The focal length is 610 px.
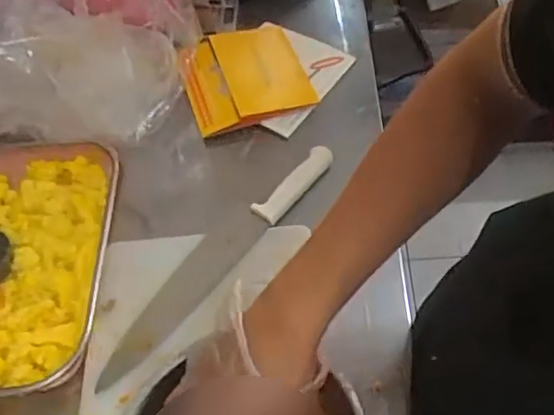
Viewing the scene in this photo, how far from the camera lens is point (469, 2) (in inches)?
66.92

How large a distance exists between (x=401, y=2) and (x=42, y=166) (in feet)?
3.96

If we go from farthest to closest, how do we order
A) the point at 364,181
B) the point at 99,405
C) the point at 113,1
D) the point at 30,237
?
the point at 113,1 > the point at 30,237 > the point at 99,405 > the point at 364,181

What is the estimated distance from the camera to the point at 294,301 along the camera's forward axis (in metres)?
0.44

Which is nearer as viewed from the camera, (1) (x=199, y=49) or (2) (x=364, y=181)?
(2) (x=364, y=181)

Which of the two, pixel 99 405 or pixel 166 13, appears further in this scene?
pixel 166 13

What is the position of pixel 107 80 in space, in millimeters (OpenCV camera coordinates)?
(-190, -146, 715)

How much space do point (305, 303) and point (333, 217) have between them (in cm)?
6.5

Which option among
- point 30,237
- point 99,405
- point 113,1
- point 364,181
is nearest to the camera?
point 364,181

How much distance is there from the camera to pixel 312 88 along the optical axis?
0.82 meters

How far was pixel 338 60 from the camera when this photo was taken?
2.738 ft

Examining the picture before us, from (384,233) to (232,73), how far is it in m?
0.44

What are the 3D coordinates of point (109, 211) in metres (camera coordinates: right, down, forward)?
(-0.187, 0.003, 0.720)

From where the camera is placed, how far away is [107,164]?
72.0 cm

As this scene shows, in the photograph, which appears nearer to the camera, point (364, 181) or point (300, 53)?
point (364, 181)

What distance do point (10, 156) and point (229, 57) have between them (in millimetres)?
293

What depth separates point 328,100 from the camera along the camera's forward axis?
2.646 ft

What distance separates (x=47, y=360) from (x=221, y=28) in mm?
502

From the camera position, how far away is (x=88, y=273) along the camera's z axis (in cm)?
62.5

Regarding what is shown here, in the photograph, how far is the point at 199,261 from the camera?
0.68 m

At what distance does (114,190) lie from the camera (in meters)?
0.72

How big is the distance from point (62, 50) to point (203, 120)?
18.0 cm

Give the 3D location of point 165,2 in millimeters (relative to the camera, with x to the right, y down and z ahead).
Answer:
(-134, -253, 760)
